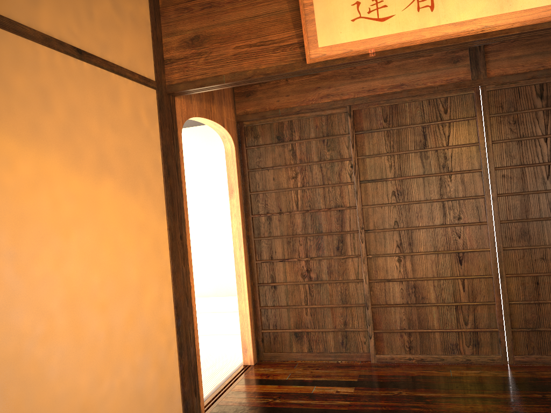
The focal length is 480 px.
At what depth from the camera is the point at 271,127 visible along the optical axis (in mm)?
3967

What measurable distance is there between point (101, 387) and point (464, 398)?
6.92 feet

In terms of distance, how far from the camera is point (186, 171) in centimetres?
733

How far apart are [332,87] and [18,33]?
7.94 ft

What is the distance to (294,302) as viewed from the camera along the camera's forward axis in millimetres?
3907

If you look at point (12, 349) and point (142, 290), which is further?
point (142, 290)

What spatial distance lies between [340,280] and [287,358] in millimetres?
794

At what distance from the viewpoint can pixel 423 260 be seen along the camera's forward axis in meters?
3.58

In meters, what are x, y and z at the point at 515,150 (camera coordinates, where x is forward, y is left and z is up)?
(3.40, -1.71, 0.30)

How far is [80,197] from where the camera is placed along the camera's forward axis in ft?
6.78

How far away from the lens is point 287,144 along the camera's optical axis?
3.93 meters

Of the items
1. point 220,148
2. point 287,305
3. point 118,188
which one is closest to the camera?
point 118,188

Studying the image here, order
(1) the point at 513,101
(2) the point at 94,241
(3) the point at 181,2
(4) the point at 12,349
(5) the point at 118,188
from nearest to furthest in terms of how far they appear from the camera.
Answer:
(4) the point at 12,349 < (2) the point at 94,241 < (5) the point at 118,188 < (3) the point at 181,2 < (1) the point at 513,101

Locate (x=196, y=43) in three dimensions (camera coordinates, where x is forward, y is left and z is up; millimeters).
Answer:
(2822, 470, 881)

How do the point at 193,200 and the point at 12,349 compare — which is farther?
the point at 193,200

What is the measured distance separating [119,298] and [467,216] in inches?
98.1

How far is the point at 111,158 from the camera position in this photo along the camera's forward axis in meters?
2.31

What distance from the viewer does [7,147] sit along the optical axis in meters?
1.72

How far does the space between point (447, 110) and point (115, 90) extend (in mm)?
2372

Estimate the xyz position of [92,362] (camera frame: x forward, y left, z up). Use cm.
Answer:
(204, 78, -73)

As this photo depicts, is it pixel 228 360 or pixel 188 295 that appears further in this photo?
pixel 228 360

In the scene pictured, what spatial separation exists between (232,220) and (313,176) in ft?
2.46

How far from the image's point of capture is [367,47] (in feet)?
8.25
